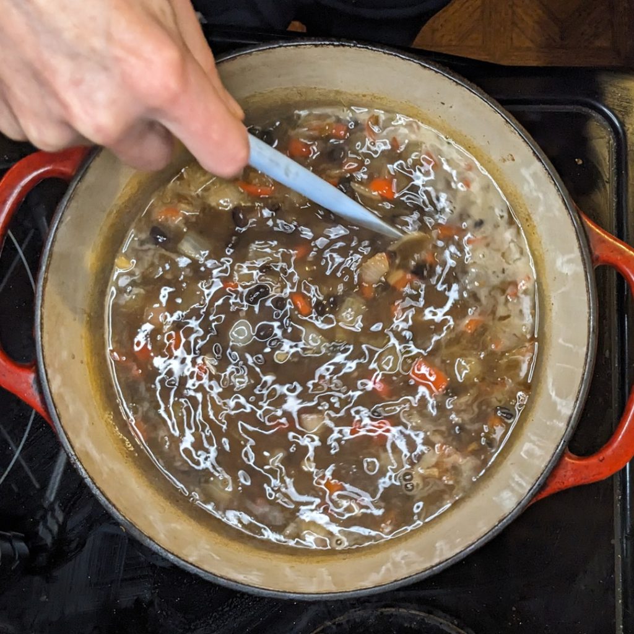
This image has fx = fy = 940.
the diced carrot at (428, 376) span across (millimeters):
11
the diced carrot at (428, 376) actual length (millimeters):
20
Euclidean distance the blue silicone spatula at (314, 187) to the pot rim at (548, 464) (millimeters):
165
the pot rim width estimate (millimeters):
255
